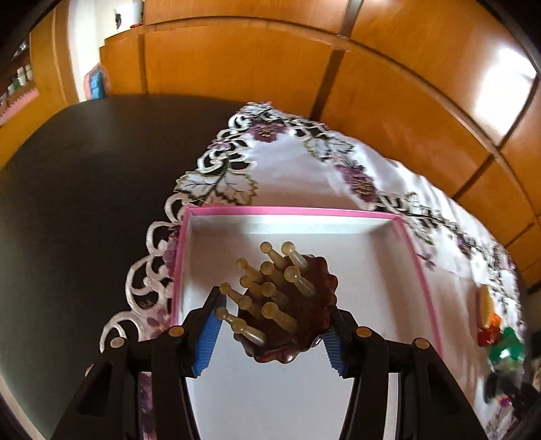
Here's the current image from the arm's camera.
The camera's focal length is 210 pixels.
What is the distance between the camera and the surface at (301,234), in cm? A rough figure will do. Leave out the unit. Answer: 17
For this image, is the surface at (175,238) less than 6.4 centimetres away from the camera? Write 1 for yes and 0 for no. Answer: 0
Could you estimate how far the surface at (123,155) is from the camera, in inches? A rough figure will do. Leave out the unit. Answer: 8
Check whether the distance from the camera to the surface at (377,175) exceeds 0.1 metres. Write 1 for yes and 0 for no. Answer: 1
